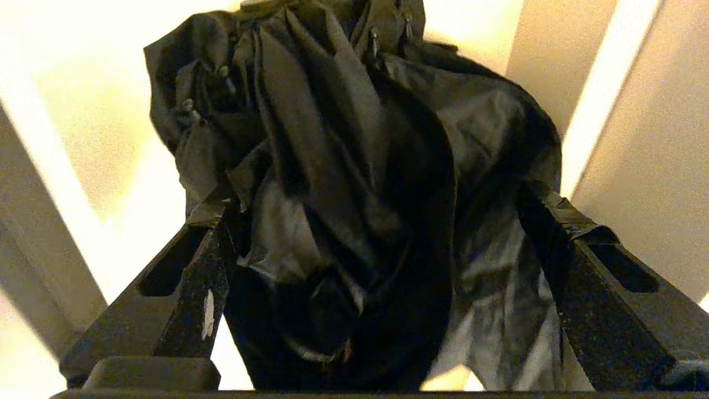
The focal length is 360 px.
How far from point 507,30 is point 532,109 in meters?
0.089

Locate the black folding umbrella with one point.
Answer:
(355, 183)

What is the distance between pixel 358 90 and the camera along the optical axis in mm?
83

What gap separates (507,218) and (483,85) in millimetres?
35

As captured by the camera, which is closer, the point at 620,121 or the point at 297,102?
the point at 297,102

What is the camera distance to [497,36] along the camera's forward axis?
161 mm

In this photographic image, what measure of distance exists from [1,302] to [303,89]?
0.116m

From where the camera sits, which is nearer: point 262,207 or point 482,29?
point 262,207

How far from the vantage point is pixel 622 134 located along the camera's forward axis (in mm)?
124

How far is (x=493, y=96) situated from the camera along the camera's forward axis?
3.63 inches

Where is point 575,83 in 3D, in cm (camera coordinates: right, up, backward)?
(8.1, 4.4, -13.1)

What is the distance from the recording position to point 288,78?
86 mm

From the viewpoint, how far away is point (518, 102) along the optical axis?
93 mm

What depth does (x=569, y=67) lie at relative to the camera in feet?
0.440

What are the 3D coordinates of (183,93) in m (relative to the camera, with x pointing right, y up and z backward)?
(-0.043, 0.028, -0.090)

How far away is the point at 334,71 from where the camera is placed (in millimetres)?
83

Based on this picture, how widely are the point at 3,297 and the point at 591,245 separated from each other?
0.161m
